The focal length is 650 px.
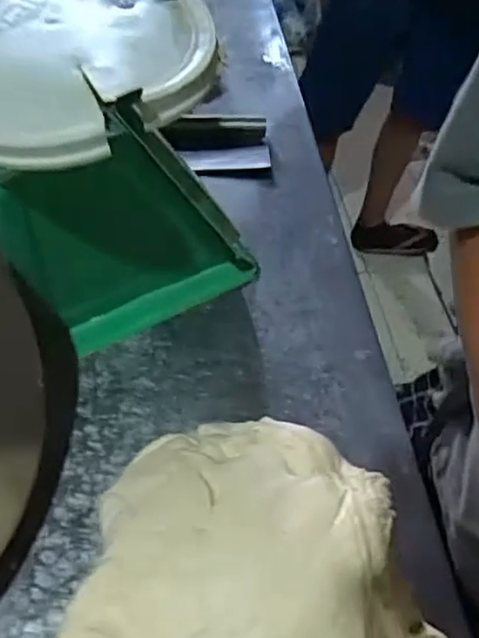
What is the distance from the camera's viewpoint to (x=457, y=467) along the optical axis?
1.574ft

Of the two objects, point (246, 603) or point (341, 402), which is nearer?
point (246, 603)

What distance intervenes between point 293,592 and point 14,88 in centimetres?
36.7

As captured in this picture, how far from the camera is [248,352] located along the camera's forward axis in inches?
25.06

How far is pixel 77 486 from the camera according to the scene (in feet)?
1.744

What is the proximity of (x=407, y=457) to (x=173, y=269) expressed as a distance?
0.947ft

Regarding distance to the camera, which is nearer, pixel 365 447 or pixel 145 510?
pixel 145 510

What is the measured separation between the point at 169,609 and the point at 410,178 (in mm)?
1639

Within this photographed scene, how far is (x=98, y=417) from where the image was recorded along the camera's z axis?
1.890 ft

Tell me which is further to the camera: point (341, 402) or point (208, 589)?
point (341, 402)

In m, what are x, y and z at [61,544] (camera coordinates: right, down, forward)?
(-0.140, 0.177, 0.498)

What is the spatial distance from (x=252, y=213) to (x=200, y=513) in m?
0.431

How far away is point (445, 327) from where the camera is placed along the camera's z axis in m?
1.746

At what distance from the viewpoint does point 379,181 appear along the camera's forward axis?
6.137ft

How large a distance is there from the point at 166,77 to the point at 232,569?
1.052 ft

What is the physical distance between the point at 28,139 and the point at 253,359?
11.98 inches

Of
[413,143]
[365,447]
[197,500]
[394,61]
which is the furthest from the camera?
[413,143]

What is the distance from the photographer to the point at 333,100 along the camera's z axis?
160.2 centimetres

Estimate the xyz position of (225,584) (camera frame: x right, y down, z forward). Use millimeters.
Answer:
(-9, 161, 388)

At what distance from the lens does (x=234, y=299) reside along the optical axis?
0.674 m

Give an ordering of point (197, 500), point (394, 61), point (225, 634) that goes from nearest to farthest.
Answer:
point (225, 634) → point (197, 500) → point (394, 61)

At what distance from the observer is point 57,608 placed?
0.468m

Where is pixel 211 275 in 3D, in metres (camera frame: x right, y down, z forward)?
(-0.030, -0.044, 0.674)
